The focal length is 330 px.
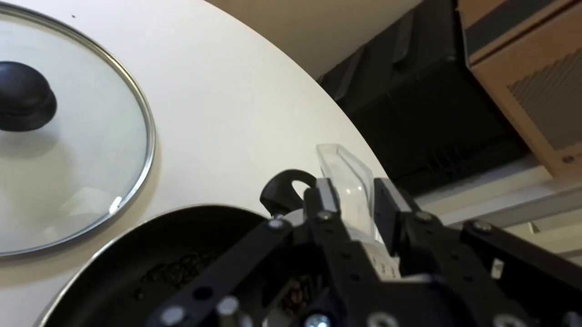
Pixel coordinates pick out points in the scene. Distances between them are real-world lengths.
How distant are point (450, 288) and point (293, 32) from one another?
1.410 metres

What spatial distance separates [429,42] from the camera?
2.749ft

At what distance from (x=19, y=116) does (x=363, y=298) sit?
292 millimetres

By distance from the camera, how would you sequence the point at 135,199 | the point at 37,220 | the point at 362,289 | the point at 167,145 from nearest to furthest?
the point at 362,289, the point at 37,220, the point at 135,199, the point at 167,145

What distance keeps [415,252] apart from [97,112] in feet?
1.152

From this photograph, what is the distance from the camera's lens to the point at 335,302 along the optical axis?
0.087 m

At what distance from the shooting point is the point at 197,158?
0.403 meters

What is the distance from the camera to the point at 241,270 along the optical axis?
0.319 feet

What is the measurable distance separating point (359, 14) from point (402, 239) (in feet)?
4.241

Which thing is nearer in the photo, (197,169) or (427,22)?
(197,169)

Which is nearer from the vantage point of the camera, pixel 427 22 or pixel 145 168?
pixel 145 168

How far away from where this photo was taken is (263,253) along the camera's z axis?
0.105 meters

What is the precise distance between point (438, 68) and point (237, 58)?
1.561 ft

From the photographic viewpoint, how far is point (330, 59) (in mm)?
1401

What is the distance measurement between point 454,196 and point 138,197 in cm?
87.7

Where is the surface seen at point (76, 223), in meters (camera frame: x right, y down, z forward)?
(-0.189, 0.053, 0.294)

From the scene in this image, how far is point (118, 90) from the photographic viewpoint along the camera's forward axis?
0.375m

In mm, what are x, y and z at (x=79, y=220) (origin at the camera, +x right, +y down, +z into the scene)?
(-188, 50, 297)

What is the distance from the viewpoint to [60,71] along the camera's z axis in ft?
1.120

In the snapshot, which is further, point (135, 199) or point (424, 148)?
point (424, 148)

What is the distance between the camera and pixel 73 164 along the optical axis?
31.3cm

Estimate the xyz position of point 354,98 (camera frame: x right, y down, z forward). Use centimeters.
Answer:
(18.1, -18.7, 94.9)

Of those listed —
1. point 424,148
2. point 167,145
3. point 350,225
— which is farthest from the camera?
point 424,148
